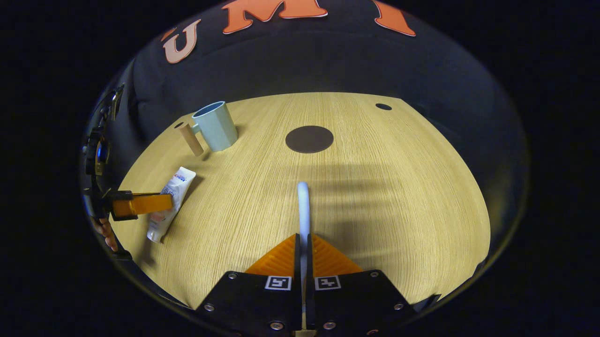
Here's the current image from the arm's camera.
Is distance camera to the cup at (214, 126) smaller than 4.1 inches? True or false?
false
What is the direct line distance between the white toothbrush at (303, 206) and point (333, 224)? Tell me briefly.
Around 1.6 inches.
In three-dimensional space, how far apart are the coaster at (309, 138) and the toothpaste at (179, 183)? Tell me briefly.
About 9.4 inches, straight-line.
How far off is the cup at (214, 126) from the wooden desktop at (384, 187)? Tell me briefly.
11.4 inches
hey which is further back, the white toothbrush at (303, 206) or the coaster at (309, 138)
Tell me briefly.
Probably the coaster.
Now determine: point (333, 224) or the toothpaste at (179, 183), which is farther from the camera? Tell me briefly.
The toothpaste at (179, 183) is deeper.
